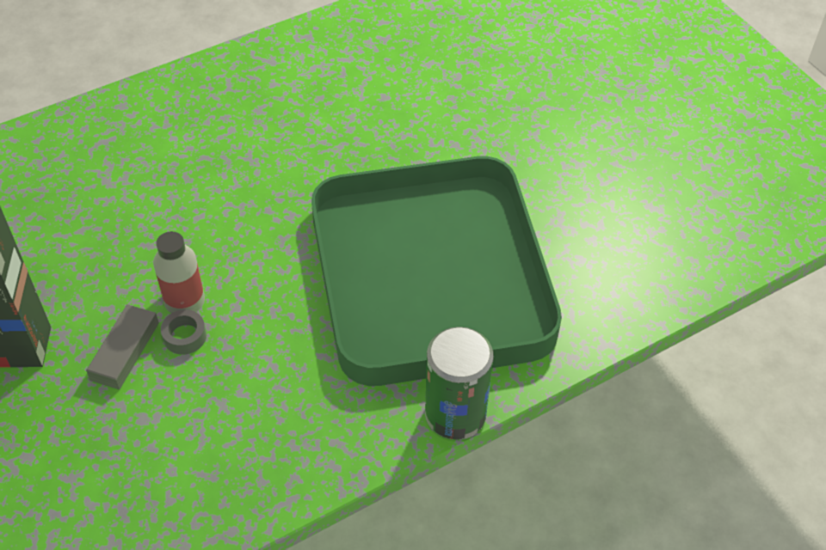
Straight-line distance, the tray at <431, 265> to the can at <458, 382>? (Unit: feet)
Answer:
Approximately 0.9 feet.
Straight-line distance, the spot at <390, 226> to the block at <122, 346>? (Unit: feet)
Answer:
Approximately 1.1 feet.
Straight-line distance, the spot at <438, 525> to the spot at <428, 319>? (Unit: feet)
Answer:
Approximately 2.1 feet.
Straight-line distance, the spot at <456, 329> to the spot at <725, 502>? (Unit: feet)
Answer:
Approximately 3.0 feet.
Straight-line distance, the spot at <234, 410> to the spot at <323, 266>? (Unit: feet)
Answer:
Approximately 0.6 feet.
